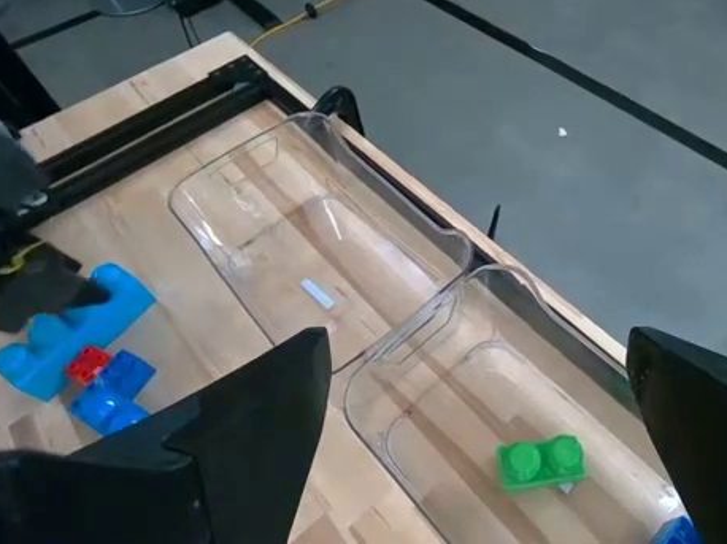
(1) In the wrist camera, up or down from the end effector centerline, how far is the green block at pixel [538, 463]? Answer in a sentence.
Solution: According to the wrist camera, the green block at pixel [538, 463] sits relative to the claw's center line at 0.220 m down.
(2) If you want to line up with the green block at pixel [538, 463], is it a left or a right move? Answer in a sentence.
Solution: In this image, the green block at pixel [538, 463] sits on the gripper's right.
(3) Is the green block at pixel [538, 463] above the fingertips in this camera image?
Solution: No.
